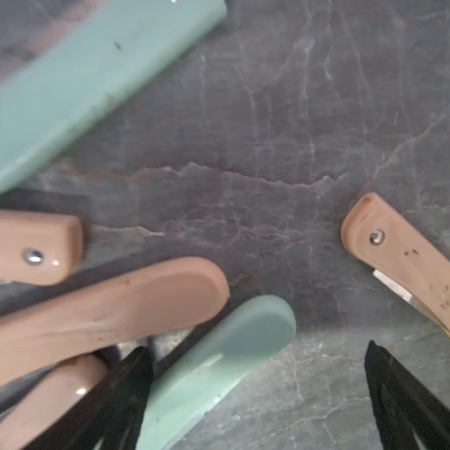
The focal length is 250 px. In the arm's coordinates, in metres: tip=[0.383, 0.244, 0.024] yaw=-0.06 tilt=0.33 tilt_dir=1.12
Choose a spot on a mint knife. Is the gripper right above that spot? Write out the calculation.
Mint knife: pixel (218, 351)
Where the gripper would land: (256, 362)
Offset right in the picture: about -0.013 m
Offset up in the picture: about 0.006 m
Picture right, in the arm's axes = (cos(yaw), sin(yaw)) = (cos(-0.06), sin(-0.06)) = (0.998, -0.060)
Picture up, in the arm's axes = (-sin(yaw), cos(yaw)) = (0.060, 0.998)
Move = offset right * picture right + offset up * picture up = -0.013 * (0.998, -0.060) + 0.006 * (0.060, 0.998) = (-0.013, 0.007) m
New position = tip + move = (0.383, 0.244) + (-0.013, 0.007) = (0.370, 0.251) m
Distance to move = sqrt((-0.013)^2 + 0.007^2) = 0.015 m
Lined up (within 0.02 m)? 0.015 < 0.02, so yes
